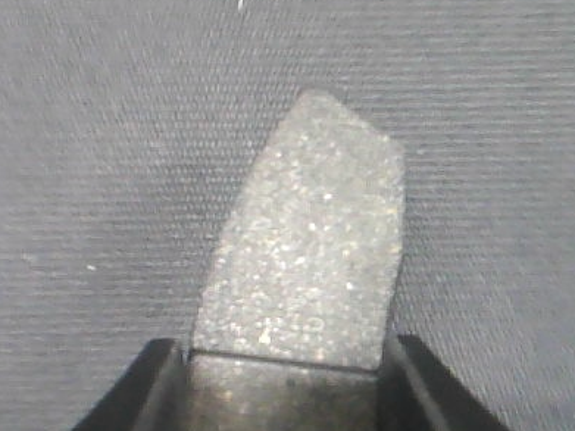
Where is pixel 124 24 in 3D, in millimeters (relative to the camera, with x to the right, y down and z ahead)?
(-46, -54, 203)

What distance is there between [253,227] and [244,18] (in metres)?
0.100

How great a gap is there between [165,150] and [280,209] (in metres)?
0.087

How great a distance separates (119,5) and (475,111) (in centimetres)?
10.4

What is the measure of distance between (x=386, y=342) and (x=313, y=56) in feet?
0.362

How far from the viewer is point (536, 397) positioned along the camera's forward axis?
203 mm

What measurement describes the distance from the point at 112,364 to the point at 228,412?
9.8 centimetres

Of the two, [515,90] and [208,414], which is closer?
[208,414]

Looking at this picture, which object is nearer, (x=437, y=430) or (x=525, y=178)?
(x=437, y=430)

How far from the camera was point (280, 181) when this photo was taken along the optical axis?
125 millimetres

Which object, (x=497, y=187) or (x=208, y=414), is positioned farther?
(x=497, y=187)

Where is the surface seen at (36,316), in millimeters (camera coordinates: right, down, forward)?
(-69, 28, 200)

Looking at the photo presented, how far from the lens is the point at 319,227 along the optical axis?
0.122 metres

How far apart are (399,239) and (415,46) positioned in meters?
0.099

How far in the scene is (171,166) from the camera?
0.662ft

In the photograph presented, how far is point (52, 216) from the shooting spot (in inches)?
7.90

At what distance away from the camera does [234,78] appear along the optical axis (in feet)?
0.666

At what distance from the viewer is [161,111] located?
0.202 m

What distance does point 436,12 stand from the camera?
20.5 cm

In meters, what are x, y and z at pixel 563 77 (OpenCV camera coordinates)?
(0.078, -0.039, 0.206)

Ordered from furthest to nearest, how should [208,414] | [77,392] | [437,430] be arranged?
1. [77,392]
2. [208,414]
3. [437,430]

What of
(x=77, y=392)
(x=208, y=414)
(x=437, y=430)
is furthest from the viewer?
(x=77, y=392)

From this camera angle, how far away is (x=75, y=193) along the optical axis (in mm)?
201
